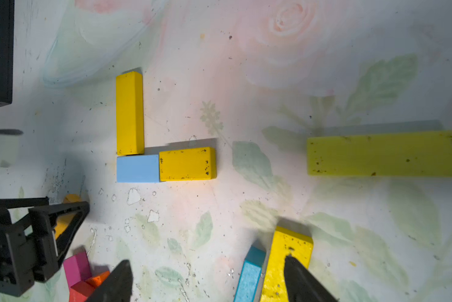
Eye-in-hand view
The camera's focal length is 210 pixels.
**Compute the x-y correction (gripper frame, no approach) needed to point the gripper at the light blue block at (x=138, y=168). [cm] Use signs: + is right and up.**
[-7.2, -3.5]

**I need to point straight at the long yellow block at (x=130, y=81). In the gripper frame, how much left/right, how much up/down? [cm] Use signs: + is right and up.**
[-8.5, 4.5]

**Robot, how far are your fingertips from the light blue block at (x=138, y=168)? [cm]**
15.5

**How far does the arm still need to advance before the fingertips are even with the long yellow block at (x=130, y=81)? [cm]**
18.5

